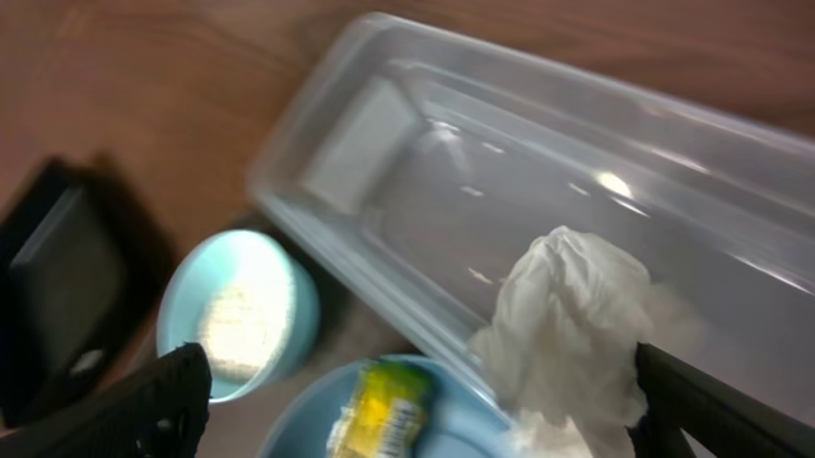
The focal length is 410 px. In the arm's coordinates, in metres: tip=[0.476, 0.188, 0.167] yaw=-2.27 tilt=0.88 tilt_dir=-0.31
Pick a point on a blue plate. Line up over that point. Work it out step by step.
Blue plate: at (465, 426)
Where the gripper would land: (483, 381)
Gap right in the picture ≈ -0.035 m
Gap up in the picture ≈ -0.024 m
Picture right, in the arm's axes = (cos(yaw), sin(yaw)) = (cos(-2.27), sin(-2.27)) = (-0.644, -0.765)
Picture up, in the arm's axes = (-sin(yaw), cos(yaw)) = (0.765, -0.644)
Move = gap right × picture right + gap up × picture up = -0.035 × (-0.644, -0.765) + (-0.024) × (0.765, -0.644) = (0.004, 0.042) m
Goal = tip + move = (0.476, 0.188) + (0.004, 0.042) = (0.480, 0.230) m
Length of the move = √(0.004² + 0.042²) = 0.042 m
Lined up before moving (within 0.02 m)? 0.042 ≥ 0.02, so no
